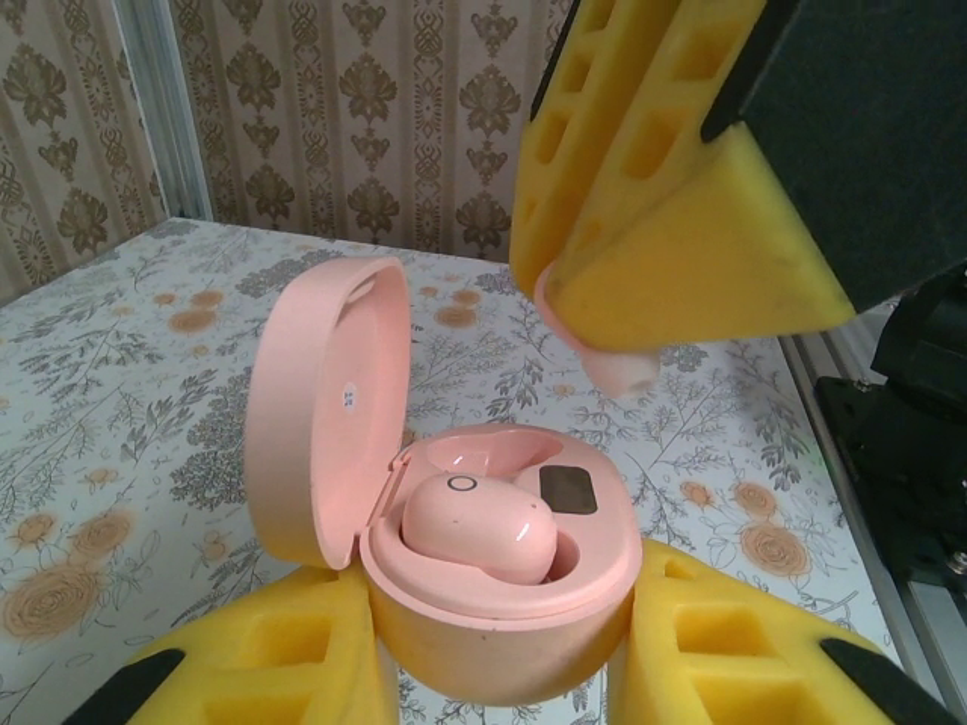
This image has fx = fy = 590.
Laying a cloth over one half of the frame, right or left, which half leaves the part of the pink charging case @ column 330, row 479 covered?
left
Is a left pan the correct fix for the pink charging case @ column 330, row 479 being off-centre?
yes
